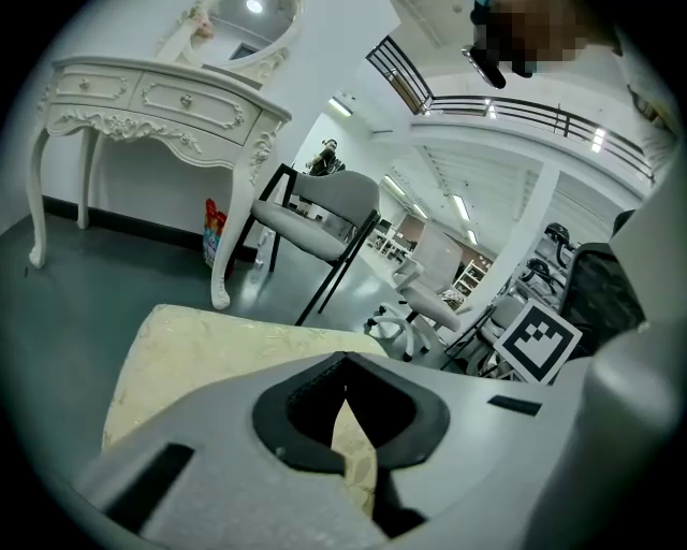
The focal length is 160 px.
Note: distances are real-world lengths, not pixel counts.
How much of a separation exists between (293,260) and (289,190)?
685 mm

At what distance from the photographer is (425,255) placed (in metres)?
1.131

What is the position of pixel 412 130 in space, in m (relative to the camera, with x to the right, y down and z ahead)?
(1.297, -2.572, 2.245)

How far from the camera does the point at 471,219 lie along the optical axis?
155.27 inches

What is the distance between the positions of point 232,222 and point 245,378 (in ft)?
1.733

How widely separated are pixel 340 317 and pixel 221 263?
0.738 m

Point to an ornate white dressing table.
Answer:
(162, 96)

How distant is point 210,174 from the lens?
61.1 centimetres

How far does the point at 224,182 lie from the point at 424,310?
51.84 inches

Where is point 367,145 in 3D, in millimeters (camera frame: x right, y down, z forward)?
(624, -3024, 3279)

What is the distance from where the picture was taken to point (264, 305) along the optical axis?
2.471 feet

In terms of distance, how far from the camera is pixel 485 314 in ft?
3.326

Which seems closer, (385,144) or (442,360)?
(442,360)

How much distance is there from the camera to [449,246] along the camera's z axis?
117.4 cm

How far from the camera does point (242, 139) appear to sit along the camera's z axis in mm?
340

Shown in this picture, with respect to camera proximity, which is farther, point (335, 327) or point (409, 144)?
point (409, 144)

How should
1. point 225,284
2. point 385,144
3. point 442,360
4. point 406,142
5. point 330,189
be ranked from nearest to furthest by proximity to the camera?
1. point 225,284
2. point 330,189
3. point 442,360
4. point 406,142
5. point 385,144

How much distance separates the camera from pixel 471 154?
5.574ft
